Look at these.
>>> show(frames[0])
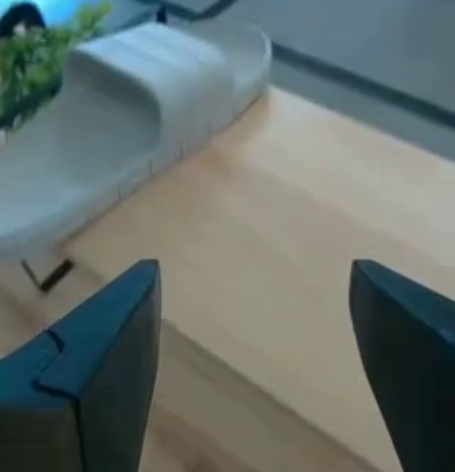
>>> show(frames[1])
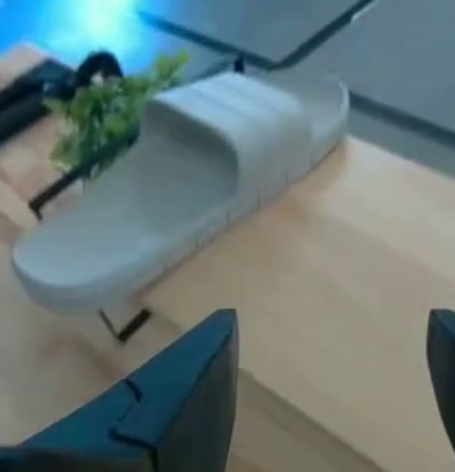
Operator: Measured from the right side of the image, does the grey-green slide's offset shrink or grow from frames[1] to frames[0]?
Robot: grow
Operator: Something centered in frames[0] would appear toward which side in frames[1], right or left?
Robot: right
